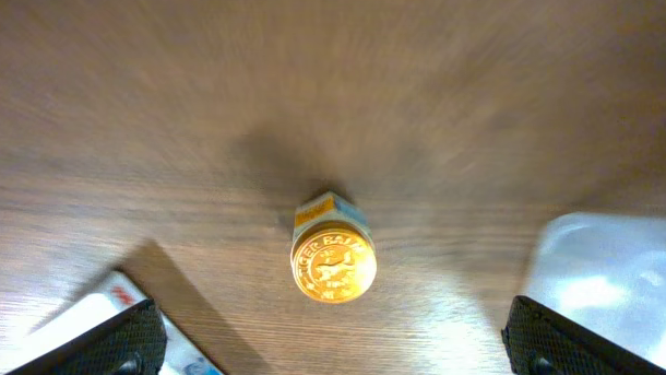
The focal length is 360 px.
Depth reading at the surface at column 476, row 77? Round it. 20 cm
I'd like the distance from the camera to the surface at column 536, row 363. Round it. 8 cm
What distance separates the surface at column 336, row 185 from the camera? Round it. 22 cm
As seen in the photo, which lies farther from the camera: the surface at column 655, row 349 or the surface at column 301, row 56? the surface at column 655, row 349
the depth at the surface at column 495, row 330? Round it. 25 cm
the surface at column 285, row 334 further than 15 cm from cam yes
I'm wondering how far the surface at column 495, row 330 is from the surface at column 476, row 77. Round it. 18 cm
